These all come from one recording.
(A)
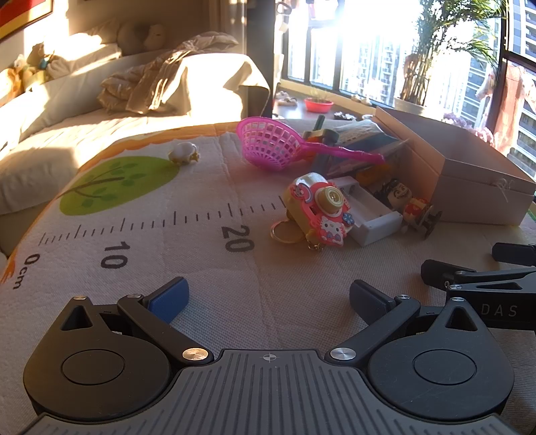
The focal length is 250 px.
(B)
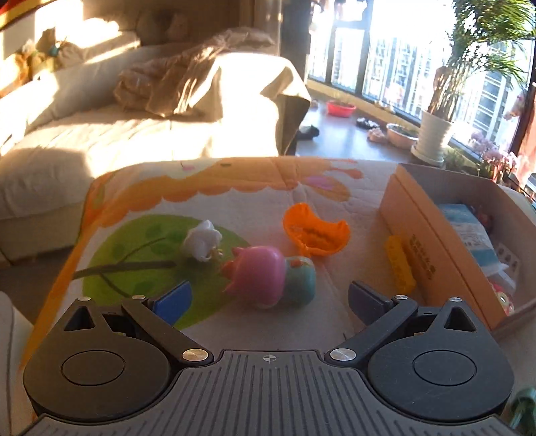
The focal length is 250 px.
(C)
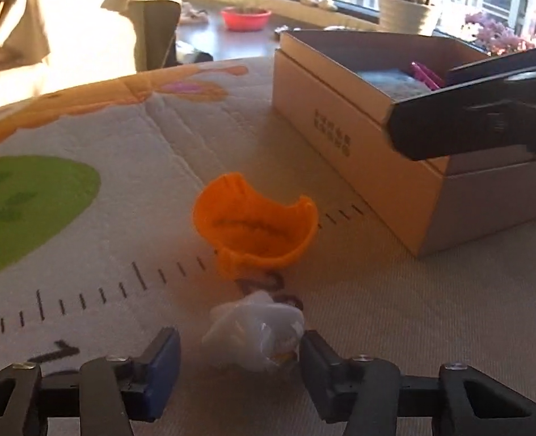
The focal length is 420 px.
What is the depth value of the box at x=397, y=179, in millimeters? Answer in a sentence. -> I'd estimate 218 mm.
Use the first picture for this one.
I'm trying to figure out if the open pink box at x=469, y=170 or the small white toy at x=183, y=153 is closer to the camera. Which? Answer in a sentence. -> The open pink box is the nearer one.
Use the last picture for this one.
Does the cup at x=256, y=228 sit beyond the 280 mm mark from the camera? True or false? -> false
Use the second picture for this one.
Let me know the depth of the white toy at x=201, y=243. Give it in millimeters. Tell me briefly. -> Estimated at 198 mm.
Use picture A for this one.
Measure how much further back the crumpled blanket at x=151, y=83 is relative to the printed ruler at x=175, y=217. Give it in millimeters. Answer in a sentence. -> I'd say 532 mm.
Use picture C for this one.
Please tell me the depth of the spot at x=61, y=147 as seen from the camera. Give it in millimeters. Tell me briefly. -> 282 mm or so.
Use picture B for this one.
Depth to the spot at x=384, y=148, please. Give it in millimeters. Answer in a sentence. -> I'd say 1877 mm.
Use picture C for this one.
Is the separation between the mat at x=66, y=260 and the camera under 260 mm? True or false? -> true
